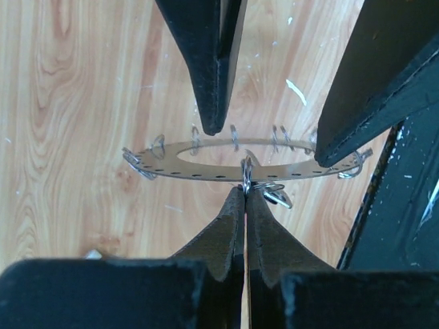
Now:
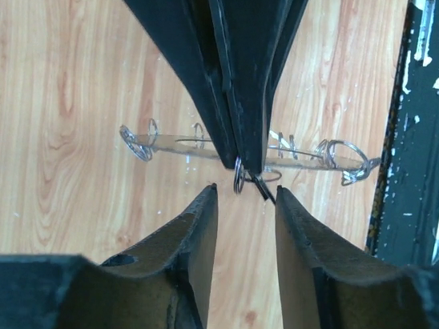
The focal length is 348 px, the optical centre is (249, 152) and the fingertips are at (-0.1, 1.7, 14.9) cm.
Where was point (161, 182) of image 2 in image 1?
[166, 121]
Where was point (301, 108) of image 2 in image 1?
[322, 60]
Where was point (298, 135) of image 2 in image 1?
[315, 88]
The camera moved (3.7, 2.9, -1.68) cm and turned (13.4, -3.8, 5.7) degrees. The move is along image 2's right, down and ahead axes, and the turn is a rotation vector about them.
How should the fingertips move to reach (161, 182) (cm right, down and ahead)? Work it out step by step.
Match in image 1: (166, 121)
Lens distortion: small
With the camera's turn undone = (166, 121) rotated by (-13.4, 3.8, -5.7) degrees = (191, 210)
Parallax in x = 191 − 161 = 30 px
Pixels from centre = 191 − 249 = -58 px
Depth = (focal length × move right − pixels from centre × move ahead) ÷ parallax = (348 × 3.7 − (-58) × (-1.68)) ÷ 30 = (1287.6 − 97.44) ÷ 30 = 1190.16 ÷ 30 = 39.7 cm
Right of the camera = (x − centre x) × depth ÷ focal length = (161 − 249) × 39.7 ÷ 348 = -10.0 cm
Down from the camera = (y − centre y) × depth ÷ focal length = (182 − 152) × 39.7 ÷ 348 = 3.4 cm
From the fingertips = (right, down, depth) − fingertips = (-10.0, 3.4, 39.7) − (-0.1, 1.7, 14.9) = (-9.9, 1.7, 24.8) cm
If I closed now, would that point be between the fingertips? no
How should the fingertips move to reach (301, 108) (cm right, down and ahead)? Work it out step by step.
Match in image 1: (322, 60)
Lens distortion: small
With the camera's turn undone = (322, 60) rotated by (-13.4, 3.8, -5.7) degrees = (338, 135)
Parallax in x = 338 − 301 = 37 px
Pixels from centre = 338 − 249 = 89 px
Depth = (focal length × move right − pixels from centre × move ahead) ÷ parallax = (348 × 3.7 − 89 × (-1.68)) ÷ 37 = (1287.6 − (-149.52)) ÷ 37 = 1437.12 ÷ 37 = 38.8 cm
Right of the camera = (x − centre x) × depth ÷ focal length = (301 − 249) × 38.8 ÷ 348 = 5.8 cm
Down from the camera = (y − centre y) × depth ÷ focal length = (108 − 152) × 38.8 ÷ 348 = -4.9 cm
From the fingertips = (right, down, depth) − fingertips = (5.8, -4.9, 38.8) − (-0.1, 1.7, 14.9) = (5.9, -6.6, 23.9) cm
If I closed now, would that point be between the fingertips? no
